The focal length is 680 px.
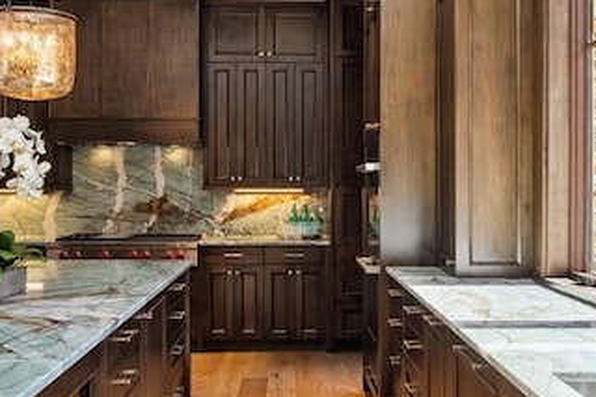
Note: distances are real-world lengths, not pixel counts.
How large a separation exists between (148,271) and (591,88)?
222 centimetres

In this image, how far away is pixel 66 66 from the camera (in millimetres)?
3372

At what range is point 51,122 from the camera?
5692 millimetres

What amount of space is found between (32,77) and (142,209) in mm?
2961

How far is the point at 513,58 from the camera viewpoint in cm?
323

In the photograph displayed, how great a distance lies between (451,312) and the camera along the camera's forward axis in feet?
7.65

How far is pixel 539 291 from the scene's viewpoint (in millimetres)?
2791

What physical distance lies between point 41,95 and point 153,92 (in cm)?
227

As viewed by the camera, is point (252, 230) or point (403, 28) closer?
point (403, 28)

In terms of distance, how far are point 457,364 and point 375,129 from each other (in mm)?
2081

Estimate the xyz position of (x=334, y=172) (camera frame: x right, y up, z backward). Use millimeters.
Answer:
(303, 217, -5629)

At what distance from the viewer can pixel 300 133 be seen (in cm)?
575

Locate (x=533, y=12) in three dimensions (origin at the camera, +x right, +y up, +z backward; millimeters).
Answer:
(1124, 888, -3210)

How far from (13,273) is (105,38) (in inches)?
138

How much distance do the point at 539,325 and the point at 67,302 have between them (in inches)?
62.2

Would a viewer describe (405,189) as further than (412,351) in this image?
Yes

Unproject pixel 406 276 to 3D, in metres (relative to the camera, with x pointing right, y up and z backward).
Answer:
(0.52, -0.37, -3.24)

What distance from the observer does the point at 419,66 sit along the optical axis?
3712mm

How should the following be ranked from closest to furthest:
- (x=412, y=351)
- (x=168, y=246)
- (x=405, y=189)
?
(x=412, y=351) < (x=405, y=189) < (x=168, y=246)

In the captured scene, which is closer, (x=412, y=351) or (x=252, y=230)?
(x=412, y=351)

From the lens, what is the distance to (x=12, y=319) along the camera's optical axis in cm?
210

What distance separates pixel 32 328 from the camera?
1.97 m

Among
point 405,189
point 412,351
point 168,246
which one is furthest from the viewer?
point 168,246
